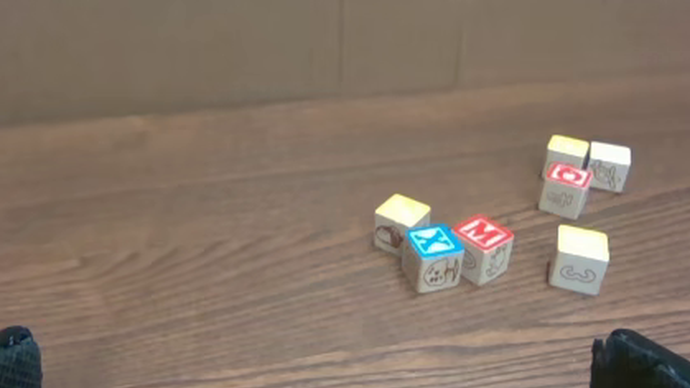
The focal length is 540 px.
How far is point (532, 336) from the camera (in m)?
0.315
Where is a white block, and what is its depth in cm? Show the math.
Location: (578, 265)
Edge pixels: (574, 289), (586, 230)
Size in the image = sqrt((586 - 574)^2 + (289 - 230)^2) = 60 px
Real size ≈ 4.0 cm
Distance from the camera = focal length * real size / size in the image = 540 * 4.0 / 60 = 36.0 cm
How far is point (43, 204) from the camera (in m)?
0.448
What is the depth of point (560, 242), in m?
0.344
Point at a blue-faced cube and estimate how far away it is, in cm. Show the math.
Location: (432, 257)
Edge pixels: (433, 226), (433, 290)
Size in the image = 290 - 226 = 64 px
Real size ≈ 4.2 cm
Distance from the camera = focal length * real size / size in the image = 540 * 4.2 / 64 = 35.4 cm
